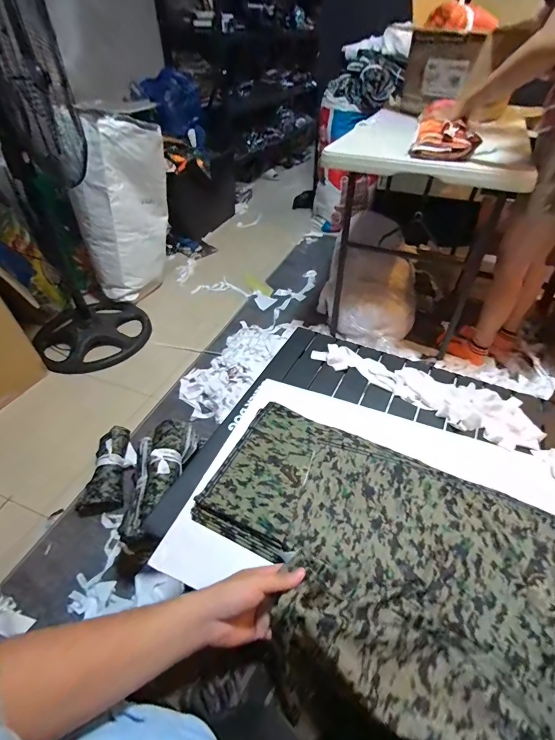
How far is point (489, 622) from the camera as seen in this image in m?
0.46

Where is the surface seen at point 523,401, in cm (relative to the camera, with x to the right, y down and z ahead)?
(54.4, 7.1, 78.1)

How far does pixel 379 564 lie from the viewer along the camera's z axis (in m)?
0.52

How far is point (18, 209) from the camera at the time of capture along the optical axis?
162.5 centimetres

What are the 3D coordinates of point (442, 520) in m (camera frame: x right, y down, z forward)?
(0.264, 0.242, 0.564)

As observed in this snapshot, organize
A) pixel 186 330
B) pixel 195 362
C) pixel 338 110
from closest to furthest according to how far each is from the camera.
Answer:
pixel 195 362, pixel 186 330, pixel 338 110

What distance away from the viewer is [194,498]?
1.973 ft

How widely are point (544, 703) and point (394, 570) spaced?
0.644 feet

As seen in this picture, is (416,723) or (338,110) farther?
(338,110)

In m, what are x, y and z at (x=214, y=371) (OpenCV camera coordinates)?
(-0.262, 0.007, 1.524)

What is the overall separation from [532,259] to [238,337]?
1.19 meters

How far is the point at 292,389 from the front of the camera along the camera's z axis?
80.0 centimetres

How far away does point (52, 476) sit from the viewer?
1228 mm

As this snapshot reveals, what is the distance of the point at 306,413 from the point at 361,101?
221.1 centimetres

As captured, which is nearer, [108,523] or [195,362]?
[108,523]

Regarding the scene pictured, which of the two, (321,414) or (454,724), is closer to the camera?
(454,724)

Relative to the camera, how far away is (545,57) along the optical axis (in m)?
0.84

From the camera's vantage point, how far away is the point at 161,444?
0.95 metres

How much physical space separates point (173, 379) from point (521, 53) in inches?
56.03

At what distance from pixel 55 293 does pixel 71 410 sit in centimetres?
79.7

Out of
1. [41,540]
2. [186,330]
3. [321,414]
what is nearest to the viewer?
[321,414]

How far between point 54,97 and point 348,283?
1337mm

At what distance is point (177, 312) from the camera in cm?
203.2
